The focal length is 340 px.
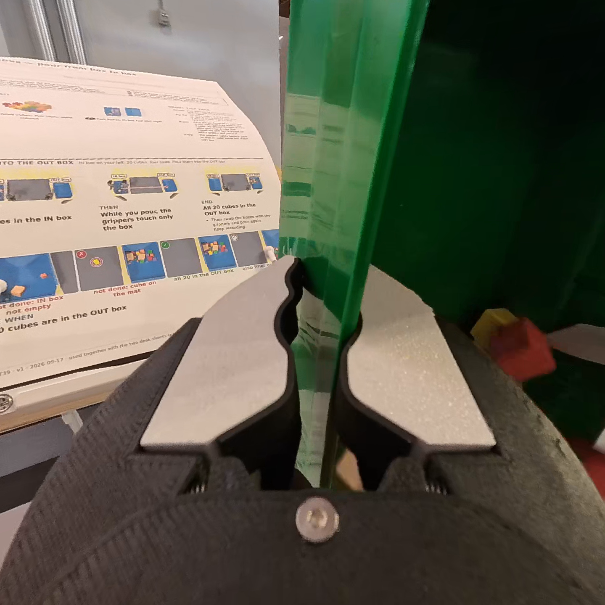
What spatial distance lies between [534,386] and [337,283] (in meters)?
0.225

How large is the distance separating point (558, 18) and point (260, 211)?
27.5cm

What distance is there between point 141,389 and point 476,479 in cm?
6.8

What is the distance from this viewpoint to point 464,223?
21.1 centimetres

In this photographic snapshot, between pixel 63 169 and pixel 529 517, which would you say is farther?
pixel 63 169

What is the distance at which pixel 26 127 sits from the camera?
319 mm

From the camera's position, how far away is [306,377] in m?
0.129

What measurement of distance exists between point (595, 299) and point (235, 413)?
23.6 cm

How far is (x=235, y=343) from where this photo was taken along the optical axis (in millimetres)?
87

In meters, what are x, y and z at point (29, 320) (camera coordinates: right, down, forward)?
(-0.201, 0.012, 0.263)

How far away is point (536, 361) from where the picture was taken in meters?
0.207

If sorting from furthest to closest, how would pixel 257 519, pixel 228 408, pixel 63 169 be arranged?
1. pixel 63 169
2. pixel 228 408
3. pixel 257 519

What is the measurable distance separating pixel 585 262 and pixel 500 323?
62mm

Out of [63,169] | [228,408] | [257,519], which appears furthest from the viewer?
[63,169]

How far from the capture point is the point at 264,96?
4.325 meters

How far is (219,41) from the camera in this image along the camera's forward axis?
12.596ft

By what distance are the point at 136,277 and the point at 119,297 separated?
0.88 inches

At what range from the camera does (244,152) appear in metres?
0.387

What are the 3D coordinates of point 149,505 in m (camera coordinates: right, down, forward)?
(-0.024, 0.032, 0.057)

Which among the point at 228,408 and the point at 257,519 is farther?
the point at 228,408

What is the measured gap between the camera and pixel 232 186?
36.3cm

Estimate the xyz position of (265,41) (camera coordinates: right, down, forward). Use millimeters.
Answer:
(-447, -3260, 4066)
